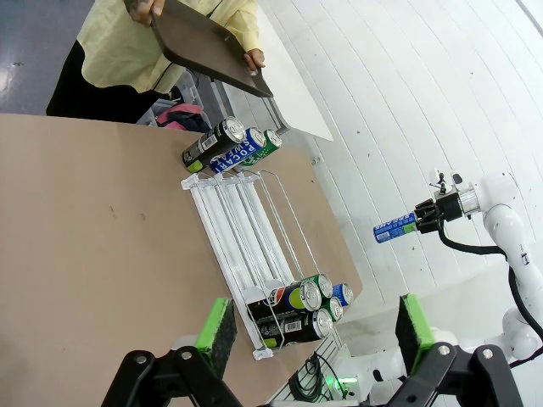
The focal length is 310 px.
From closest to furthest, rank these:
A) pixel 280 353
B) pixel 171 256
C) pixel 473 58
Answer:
pixel 171 256, pixel 280 353, pixel 473 58

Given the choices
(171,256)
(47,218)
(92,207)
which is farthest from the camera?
(171,256)

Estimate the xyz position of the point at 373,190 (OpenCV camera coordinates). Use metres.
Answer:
(0.707, -0.117, 2.037)

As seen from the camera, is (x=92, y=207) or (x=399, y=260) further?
(x=399, y=260)

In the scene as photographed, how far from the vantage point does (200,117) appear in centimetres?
185.0

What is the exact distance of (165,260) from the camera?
0.482 metres

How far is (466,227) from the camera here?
1691 millimetres

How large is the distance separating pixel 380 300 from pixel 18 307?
2183 millimetres

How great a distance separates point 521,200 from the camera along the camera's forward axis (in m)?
1.494

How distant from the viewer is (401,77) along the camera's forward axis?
6.044 ft

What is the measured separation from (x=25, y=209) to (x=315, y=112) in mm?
1463

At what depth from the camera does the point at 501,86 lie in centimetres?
149.2

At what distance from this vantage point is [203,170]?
0.648 meters

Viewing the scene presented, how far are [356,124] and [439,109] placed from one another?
59.1 centimetres

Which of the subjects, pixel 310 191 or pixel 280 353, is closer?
pixel 280 353

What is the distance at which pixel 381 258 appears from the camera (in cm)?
206.3

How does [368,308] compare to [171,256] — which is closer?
[171,256]

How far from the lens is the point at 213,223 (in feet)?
1.968

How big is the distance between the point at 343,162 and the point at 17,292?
208.0 centimetres

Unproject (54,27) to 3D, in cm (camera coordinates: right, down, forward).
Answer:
(-135.7, -113.0, 134.1)

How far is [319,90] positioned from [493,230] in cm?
180.9

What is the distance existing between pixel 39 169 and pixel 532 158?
228.9cm

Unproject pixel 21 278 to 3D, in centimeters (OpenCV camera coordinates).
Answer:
(-30.6, 8.7, 28.1)
